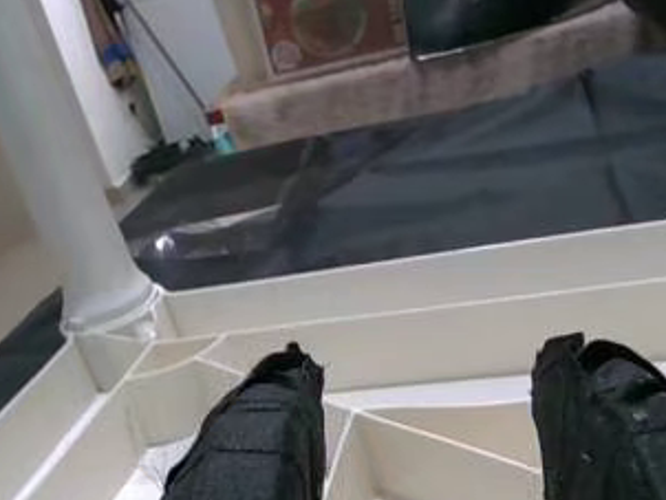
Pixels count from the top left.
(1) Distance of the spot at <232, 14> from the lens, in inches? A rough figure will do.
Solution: 46
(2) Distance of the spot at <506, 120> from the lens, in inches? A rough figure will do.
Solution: 29
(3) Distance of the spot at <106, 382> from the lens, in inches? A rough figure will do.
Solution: 18
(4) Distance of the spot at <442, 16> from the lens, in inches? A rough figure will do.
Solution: 44
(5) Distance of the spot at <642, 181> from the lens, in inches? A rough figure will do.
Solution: 22
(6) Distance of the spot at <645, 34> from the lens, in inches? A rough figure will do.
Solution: 41
